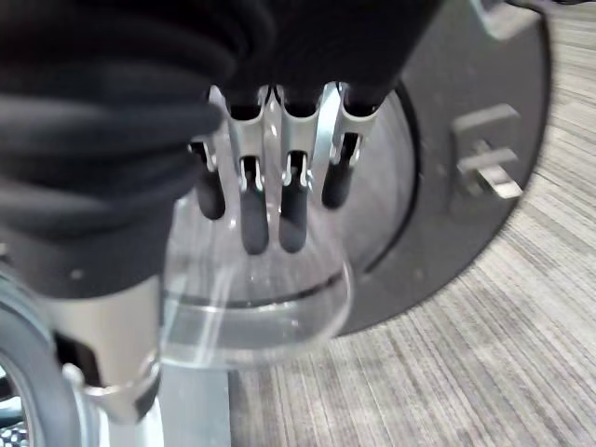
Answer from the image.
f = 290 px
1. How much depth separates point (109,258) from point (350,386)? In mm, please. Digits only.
403
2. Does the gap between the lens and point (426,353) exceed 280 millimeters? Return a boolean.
True
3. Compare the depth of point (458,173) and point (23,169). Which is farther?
point (458,173)
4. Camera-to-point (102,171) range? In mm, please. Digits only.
53
